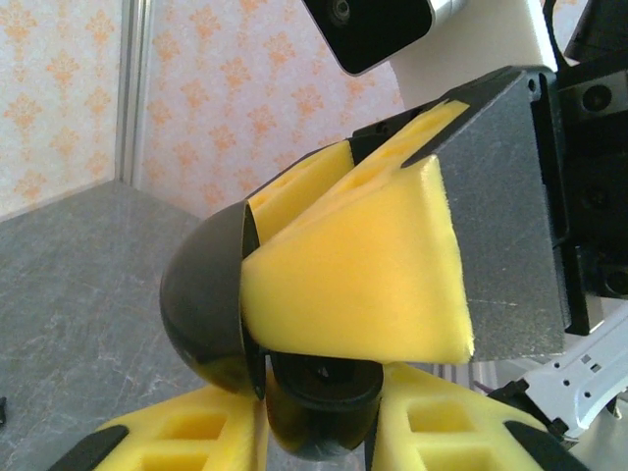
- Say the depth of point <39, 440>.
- Roughly 36.8 centimetres from the viewpoint.
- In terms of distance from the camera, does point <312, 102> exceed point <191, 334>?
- Yes.
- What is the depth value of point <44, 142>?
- 63.2 centimetres, roughly.
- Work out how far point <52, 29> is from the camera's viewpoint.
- Around 56.8 centimetres.
